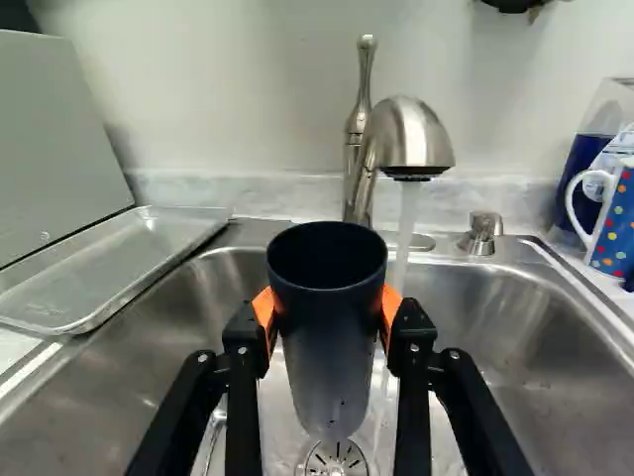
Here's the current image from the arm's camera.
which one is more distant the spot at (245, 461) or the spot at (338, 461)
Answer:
the spot at (338, 461)
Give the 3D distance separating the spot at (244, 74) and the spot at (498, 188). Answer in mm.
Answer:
487 millimeters
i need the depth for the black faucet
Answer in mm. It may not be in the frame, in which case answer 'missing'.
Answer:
missing
